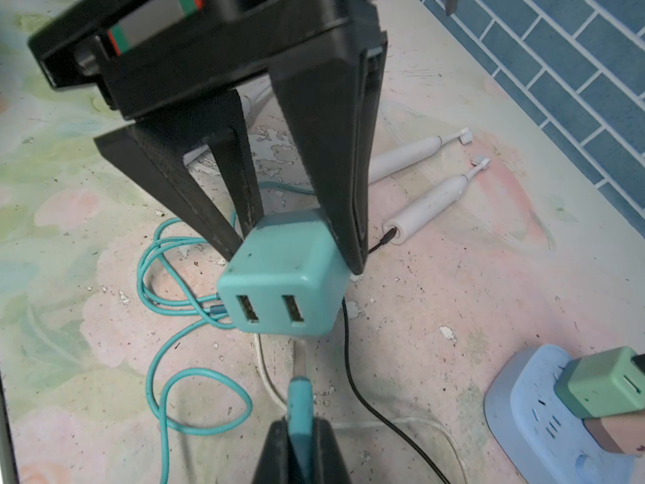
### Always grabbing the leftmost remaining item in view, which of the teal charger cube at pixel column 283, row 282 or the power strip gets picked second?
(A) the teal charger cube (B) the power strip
B

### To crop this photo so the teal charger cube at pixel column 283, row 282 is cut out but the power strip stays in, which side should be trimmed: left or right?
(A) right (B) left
B

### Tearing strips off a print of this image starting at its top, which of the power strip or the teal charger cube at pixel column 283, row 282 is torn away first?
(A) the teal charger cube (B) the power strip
A

